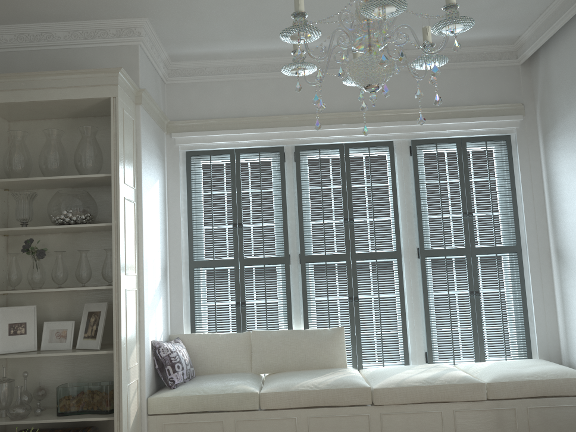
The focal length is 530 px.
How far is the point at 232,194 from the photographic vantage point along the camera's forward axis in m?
4.58

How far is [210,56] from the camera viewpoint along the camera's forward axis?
15.1ft

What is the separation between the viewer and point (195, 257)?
451 centimetres

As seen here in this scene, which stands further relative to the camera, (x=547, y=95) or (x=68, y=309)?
(x=547, y=95)

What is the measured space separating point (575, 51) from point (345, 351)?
9.53ft

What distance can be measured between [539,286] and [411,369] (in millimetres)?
1377

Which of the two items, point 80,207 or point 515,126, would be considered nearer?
point 80,207

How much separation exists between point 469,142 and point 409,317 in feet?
5.27

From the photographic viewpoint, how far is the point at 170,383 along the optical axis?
3.78 meters

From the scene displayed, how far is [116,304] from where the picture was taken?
10.9ft

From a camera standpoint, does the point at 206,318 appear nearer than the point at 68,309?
No

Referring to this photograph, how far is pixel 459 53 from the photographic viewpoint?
4.70 m

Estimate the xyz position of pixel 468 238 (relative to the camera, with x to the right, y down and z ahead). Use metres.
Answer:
(1.53, 0.20, 4.52)

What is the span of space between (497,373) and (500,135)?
2.08 metres

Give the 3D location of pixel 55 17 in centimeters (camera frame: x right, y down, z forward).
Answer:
(-168, -143, 380)

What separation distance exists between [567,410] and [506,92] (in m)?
2.65

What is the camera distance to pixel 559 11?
3.97m

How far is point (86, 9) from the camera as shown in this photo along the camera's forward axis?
3.72 m

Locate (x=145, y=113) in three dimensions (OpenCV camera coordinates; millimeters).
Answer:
(-1082, -775, 3999)

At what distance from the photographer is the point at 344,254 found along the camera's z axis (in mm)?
4509

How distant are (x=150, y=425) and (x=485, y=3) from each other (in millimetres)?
3881
